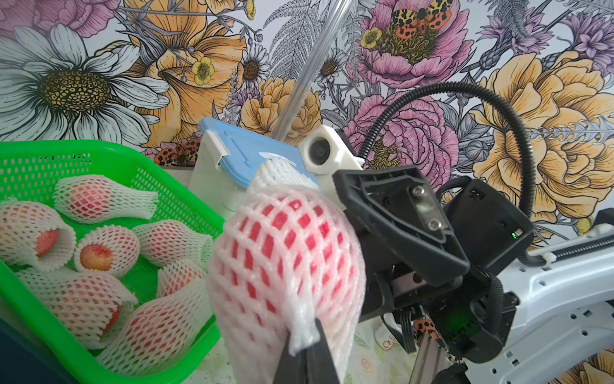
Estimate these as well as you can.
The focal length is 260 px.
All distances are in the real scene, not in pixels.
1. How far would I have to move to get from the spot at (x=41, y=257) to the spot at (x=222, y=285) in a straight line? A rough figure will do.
35 centimeters
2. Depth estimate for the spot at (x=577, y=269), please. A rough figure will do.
24 centimeters
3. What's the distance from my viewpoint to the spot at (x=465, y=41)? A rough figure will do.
64 centimeters
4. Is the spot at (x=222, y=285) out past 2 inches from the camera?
yes
